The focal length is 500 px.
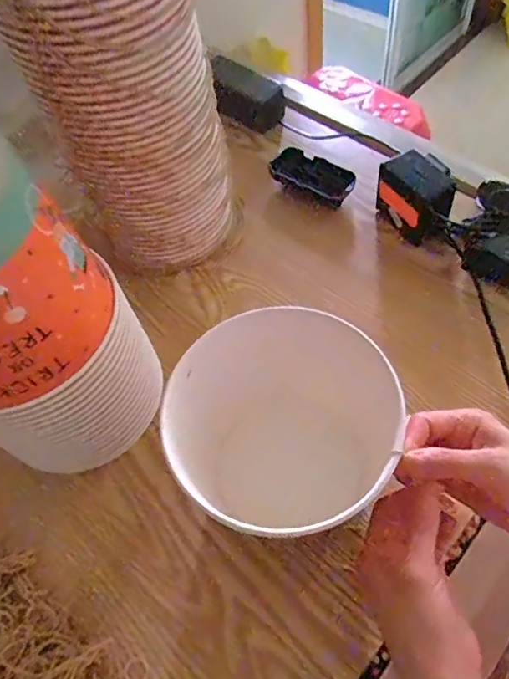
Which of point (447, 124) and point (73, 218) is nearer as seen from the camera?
point (73, 218)

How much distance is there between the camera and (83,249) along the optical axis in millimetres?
367

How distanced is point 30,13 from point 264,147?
374 millimetres

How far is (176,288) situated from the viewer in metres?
0.576

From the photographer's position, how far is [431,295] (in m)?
0.543

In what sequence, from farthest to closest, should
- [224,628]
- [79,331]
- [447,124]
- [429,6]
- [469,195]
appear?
[429,6] → [447,124] → [469,195] → [224,628] → [79,331]

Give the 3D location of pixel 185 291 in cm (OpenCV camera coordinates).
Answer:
(-7.8, -5.5, 57.4)

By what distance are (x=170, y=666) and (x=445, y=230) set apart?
19.35 inches

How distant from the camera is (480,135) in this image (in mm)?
1488

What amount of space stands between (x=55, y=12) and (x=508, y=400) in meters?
0.493

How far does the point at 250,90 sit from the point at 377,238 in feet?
0.957

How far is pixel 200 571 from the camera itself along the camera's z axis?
412mm

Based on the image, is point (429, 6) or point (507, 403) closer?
point (507, 403)

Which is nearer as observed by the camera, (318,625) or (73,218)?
(318,625)

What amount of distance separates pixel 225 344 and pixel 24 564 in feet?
0.836

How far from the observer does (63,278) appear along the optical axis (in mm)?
334

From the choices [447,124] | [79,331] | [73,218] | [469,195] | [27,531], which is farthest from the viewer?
[447,124]

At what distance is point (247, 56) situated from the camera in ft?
4.236

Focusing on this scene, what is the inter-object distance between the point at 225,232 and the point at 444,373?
29.9 cm

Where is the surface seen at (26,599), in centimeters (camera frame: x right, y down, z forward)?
(-18.0, 20.5, 39.8)

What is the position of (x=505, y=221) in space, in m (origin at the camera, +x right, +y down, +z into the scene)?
(0.275, -0.130, 0.535)

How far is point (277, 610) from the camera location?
1.294ft

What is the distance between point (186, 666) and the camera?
0.381 meters
